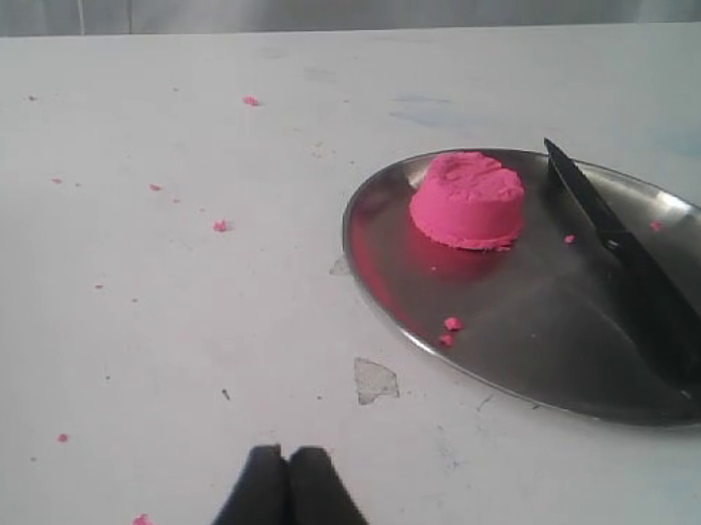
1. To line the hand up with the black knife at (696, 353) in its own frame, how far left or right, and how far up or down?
Right: 0.20 m, then down: 0.07 m.
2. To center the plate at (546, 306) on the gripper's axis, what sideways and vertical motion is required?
Right: 0.15 m, then down: 0.06 m.
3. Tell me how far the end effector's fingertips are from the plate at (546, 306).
Roughly 0.31 m.
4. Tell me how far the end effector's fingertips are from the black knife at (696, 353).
Roughly 0.30 m.
